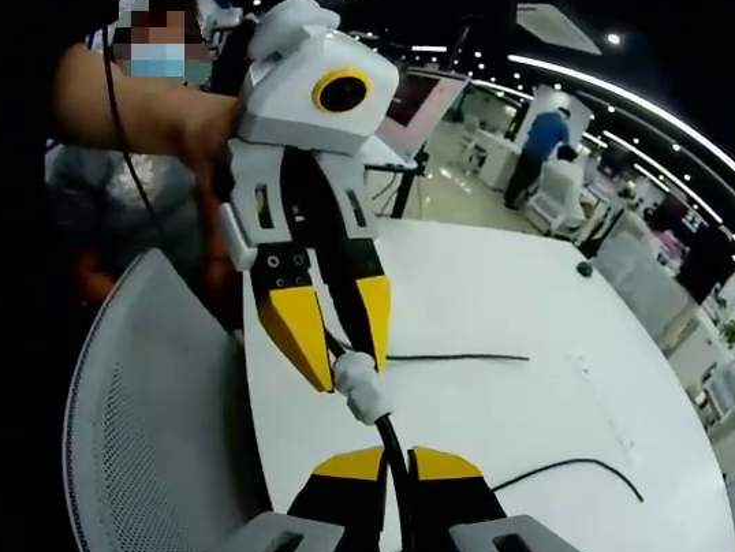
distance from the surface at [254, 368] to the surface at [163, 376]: 0.13 meters.
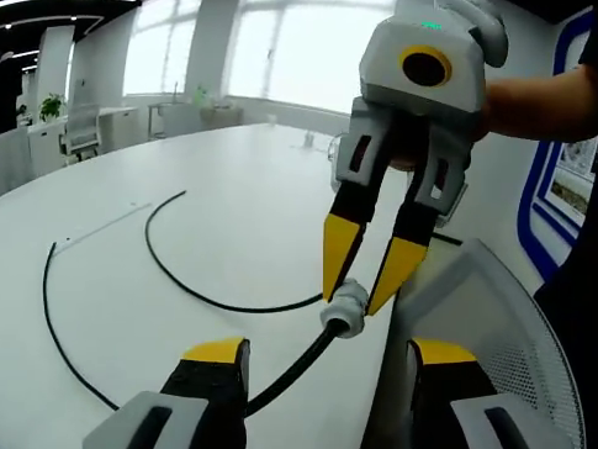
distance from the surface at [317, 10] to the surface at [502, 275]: 2.80 meters.
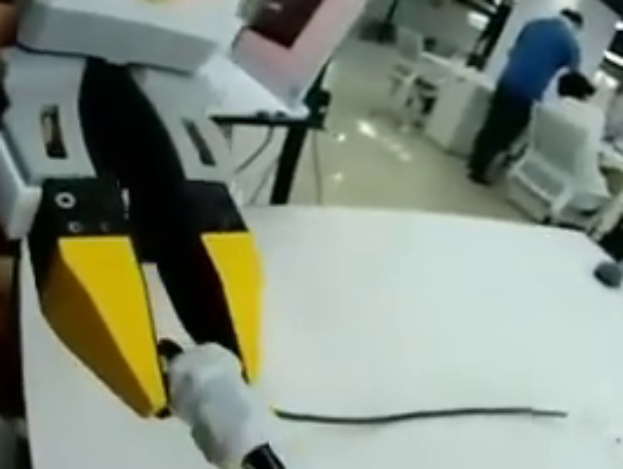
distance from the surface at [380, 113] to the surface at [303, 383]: 4.42 meters.
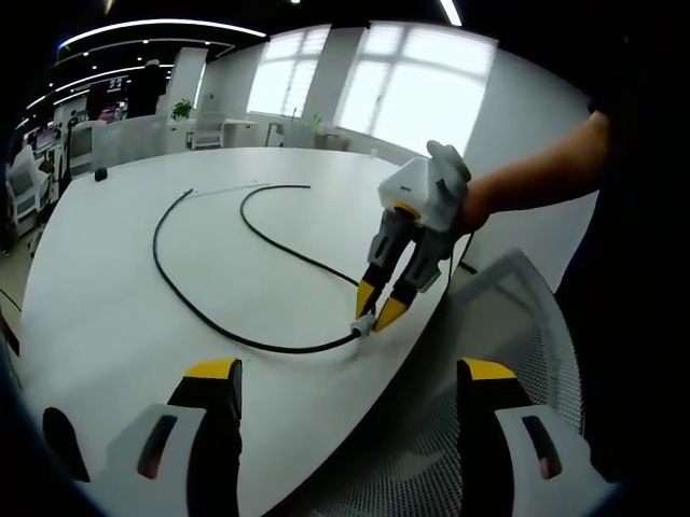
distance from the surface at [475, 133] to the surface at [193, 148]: 3.51 meters.
